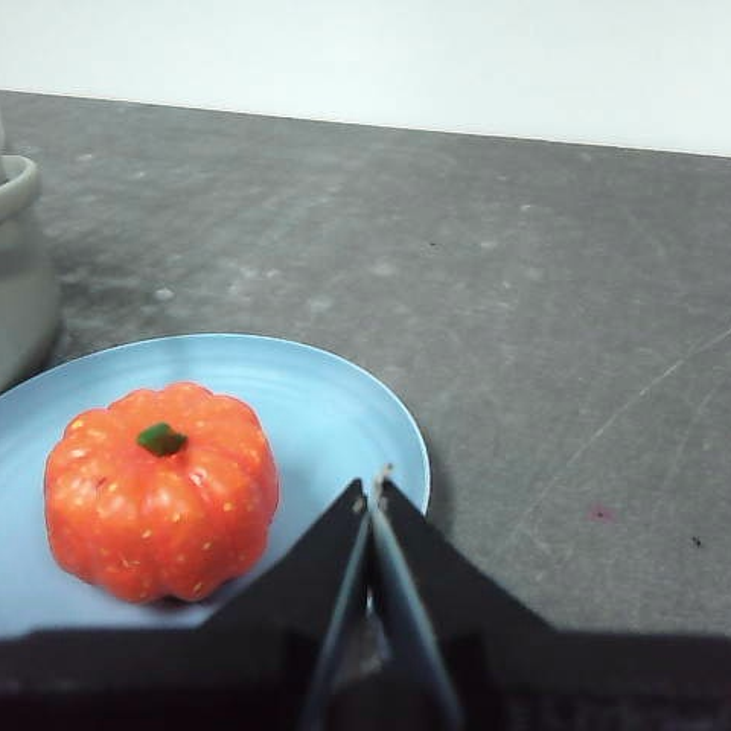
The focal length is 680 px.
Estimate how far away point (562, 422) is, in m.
0.334
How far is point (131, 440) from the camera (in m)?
0.235
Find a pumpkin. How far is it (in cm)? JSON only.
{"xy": [162, 480], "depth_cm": 22.2}
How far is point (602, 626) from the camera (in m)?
0.243
